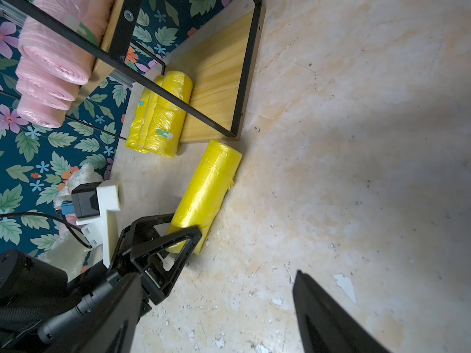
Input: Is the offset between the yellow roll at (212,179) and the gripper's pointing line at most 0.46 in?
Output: No
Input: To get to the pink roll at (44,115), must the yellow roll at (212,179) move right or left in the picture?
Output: Left
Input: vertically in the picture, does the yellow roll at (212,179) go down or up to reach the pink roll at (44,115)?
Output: Up
